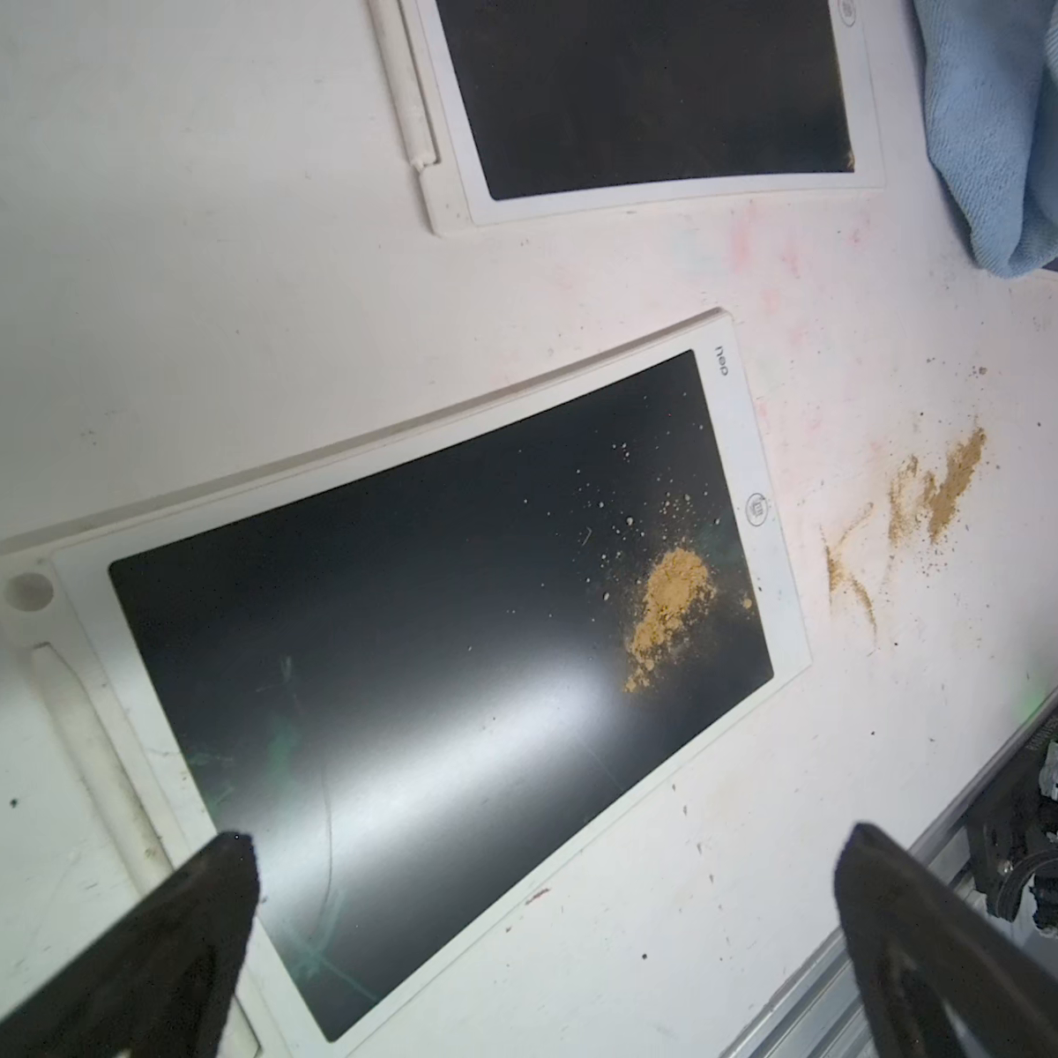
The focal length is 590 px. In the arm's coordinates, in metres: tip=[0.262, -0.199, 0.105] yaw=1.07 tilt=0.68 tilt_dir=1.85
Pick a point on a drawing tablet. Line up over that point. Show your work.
Drawing tablet: at (428, 688)
Going straight down, the gripper lands at: (386, 696)
Error right in the picture: about 0.013 m
Error up in the picture: about 0.001 m
Picture right, in the arm's axes = (cos(yaw), sin(yaw)) = (cos(1.07), sin(1.07)) = (0.480, 0.877)
Picture up, in the arm's axes = (-sin(yaw), cos(yaw)) = (-0.877, 0.480)
Move = error right * picture right + error up * picture up = 0.013 * (0.480, 0.877) + 0.001 * (-0.877, 0.480) = (0.005, 0.012) m
Target = tip + move = (0.262, -0.199) + (0.005, 0.012) = (0.267, -0.187) m
Length of the move = sqrt(0.005^2 + 0.012^2) = 0.013 m
Lined up before the move (within 0.02 m)? 0.013 < 0.02, so yes
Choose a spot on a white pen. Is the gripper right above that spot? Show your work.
White pen: at (89, 733)
Going straight down, the gripper lands at: (386, 696)
Error right in the picture: about -0.073 m
Error up in the picture: about 0.002 m
Picture right, in the arm's axes = (cos(yaw), sin(yaw)) = (cos(1.07), sin(1.07)) = (0.480, 0.877)
Picture up, in the arm's axes = (-sin(yaw), cos(yaw)) = (-0.877, 0.480)
Move = error right * picture right + error up * picture up = -0.073 * (0.480, 0.877) + 0.002 * (-0.877, 0.480) = (-0.037, -0.063) m
Target = tip + move = (0.262, -0.199) + (-0.037, -0.063) = (0.225, -0.262) m
Length of the move = sqrt((-0.037)^2 + (-0.063)^2) = 0.073 m
Lined up (within 0.02 m)? 0.073 >= 0.02, so no
